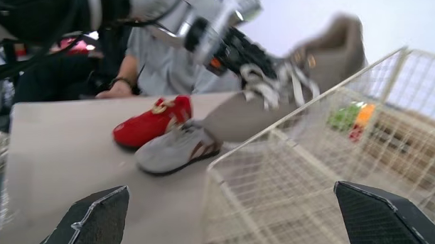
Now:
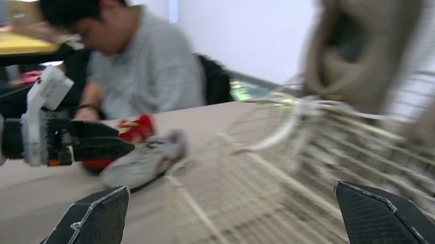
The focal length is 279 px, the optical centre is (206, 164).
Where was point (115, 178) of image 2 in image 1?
[149, 159]
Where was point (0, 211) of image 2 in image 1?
[36, 180]
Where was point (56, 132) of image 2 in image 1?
moved
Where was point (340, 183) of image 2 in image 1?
on the gripper
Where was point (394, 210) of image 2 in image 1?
on the gripper
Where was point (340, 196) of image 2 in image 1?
on the gripper
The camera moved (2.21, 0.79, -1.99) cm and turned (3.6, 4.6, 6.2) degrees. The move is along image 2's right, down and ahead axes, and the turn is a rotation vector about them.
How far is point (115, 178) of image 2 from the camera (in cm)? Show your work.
Match in image 1: (149, 159)
Lens distortion: small
Without the rotation = (149, 159) rotated by (-3.6, -4.6, -6.2) degrees = (126, 184)
Disparity in x = 126 - 115 = 11 px
Pixels from centre = 126 - 206 = -80 px
Depth = (focal length * move right - pixels from centre * move ahead) / disparity = (279 * 2.21 - (-80) * (-1.99)) / 11 = (616.59 - 159.2) / 11 = 457.39 / 11 = 41.6 cm
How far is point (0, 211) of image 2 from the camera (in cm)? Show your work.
Match in image 1: (36, 180)
Lens distortion: small
Without the rotation = (36, 180) rotated by (-3.6, -4.6, -6.2) degrees = (6, 220)
Disparity in y = 220 - 211 = 9 px, too small to triangulate
Depth by eye: about 36.9 cm
